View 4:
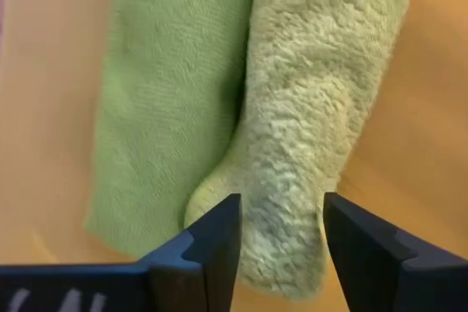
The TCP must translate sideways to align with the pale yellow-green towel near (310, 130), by 0.010 m right.
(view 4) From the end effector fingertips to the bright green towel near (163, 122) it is 0.068 m.
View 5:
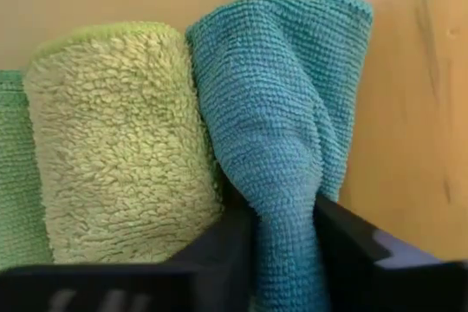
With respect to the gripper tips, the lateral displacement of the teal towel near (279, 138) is 0.003 m left.
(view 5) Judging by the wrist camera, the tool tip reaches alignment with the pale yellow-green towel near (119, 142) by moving up.
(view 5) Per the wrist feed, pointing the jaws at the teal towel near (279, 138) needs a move up.
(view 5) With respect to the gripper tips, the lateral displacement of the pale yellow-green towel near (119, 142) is 0.054 m left.
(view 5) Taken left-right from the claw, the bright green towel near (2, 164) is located 0.111 m left.
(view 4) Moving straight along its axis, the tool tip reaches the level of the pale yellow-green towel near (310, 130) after 0.006 m.
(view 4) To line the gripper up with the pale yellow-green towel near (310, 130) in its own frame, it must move 0.028 m up.
